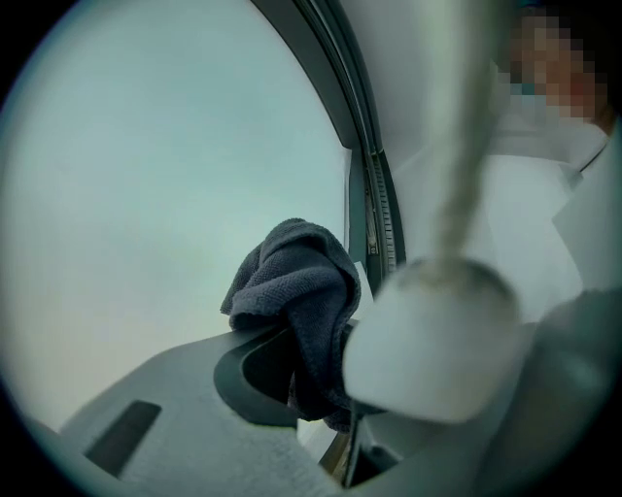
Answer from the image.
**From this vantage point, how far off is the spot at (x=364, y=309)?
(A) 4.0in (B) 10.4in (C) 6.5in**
(B) 10.4in

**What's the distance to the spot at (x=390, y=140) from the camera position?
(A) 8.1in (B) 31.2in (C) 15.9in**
(C) 15.9in

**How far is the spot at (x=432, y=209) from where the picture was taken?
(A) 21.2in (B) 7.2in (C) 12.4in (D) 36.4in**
(C) 12.4in

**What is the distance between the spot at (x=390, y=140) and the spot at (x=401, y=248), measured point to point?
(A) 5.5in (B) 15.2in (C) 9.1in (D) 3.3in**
(B) 15.2in

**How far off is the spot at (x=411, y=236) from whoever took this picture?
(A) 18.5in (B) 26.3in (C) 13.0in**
(C) 13.0in

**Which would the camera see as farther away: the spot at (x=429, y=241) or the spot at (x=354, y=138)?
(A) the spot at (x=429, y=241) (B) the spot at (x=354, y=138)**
(B) the spot at (x=354, y=138)

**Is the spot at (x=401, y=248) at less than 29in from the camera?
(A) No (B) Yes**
(B) Yes

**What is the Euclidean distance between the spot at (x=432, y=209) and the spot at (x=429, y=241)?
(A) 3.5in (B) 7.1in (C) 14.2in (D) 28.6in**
(A) 3.5in

